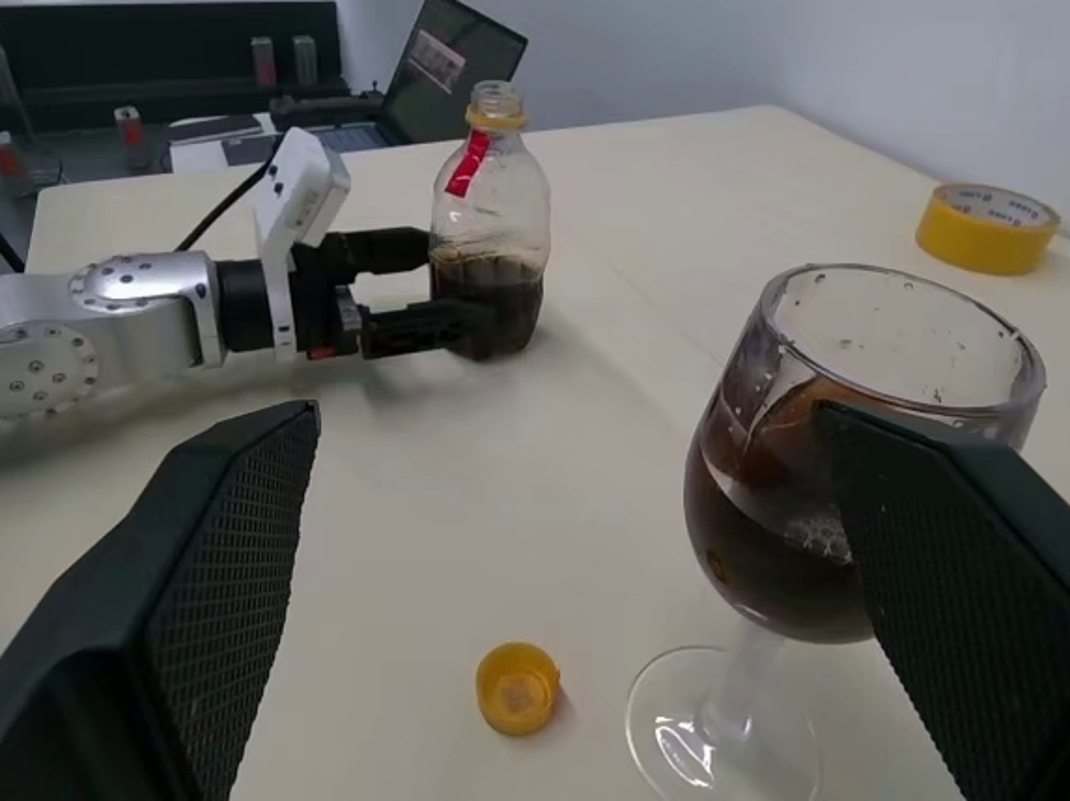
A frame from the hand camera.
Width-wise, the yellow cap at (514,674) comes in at 0.030 m.
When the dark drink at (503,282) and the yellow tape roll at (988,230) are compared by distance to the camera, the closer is the dark drink.
